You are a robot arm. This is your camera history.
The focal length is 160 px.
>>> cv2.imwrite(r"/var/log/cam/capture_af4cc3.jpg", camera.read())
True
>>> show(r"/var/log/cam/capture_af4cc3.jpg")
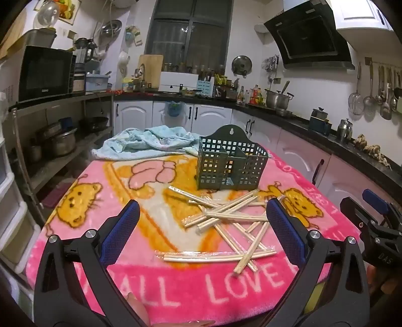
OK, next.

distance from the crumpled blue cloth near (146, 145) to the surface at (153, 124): 1018 mm
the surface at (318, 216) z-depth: 318 mm
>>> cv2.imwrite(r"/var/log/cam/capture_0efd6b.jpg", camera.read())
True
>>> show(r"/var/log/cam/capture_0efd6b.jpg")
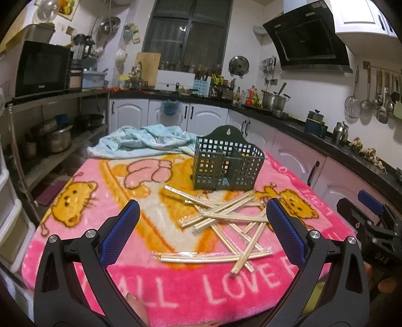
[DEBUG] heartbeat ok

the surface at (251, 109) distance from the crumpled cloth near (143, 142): 1019 mm
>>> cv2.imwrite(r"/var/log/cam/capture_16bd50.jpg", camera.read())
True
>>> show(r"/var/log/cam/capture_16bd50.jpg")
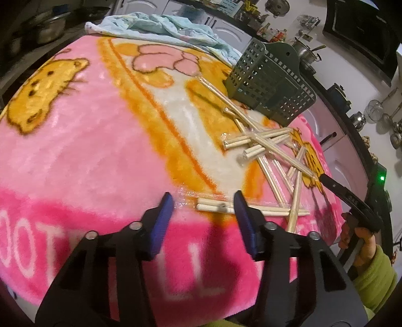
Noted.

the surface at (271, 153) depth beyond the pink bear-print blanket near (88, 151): 122 mm
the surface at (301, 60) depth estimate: 725 mm
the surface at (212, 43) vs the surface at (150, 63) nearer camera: the surface at (150, 63)
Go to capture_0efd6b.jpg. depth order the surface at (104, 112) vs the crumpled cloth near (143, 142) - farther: the surface at (104, 112)
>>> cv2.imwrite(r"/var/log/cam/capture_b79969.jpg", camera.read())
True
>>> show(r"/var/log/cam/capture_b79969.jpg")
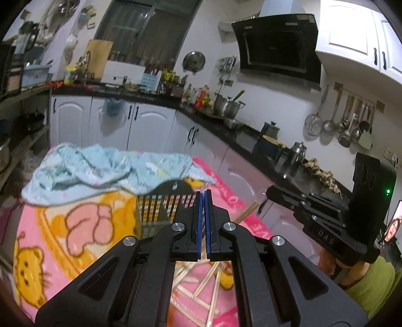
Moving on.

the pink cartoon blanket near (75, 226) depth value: 264 mm
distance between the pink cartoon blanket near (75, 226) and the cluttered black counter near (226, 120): 1022 mm
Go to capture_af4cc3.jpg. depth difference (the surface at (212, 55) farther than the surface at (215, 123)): 244 mm
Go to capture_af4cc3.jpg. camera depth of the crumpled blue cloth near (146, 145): 564 mm
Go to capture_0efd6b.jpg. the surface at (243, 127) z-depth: 1250 mm
